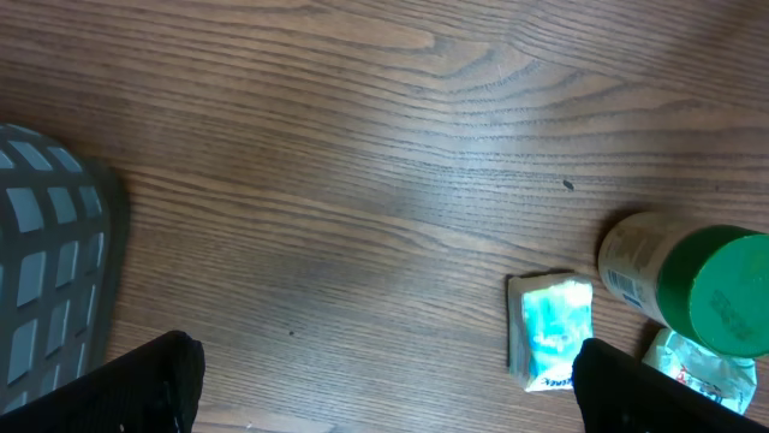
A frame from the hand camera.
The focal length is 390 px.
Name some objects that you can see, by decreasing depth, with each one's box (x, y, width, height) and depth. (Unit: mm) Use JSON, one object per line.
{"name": "clear teal plastic wrapper", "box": [643, 328, 114, 86], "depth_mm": 263}
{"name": "white and teal packet", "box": [507, 273, 85, 118], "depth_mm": 249}
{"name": "jar with green lid", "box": [598, 213, 171, 144], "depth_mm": 192}
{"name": "gray plastic basket", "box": [0, 124, 117, 290], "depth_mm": 177}

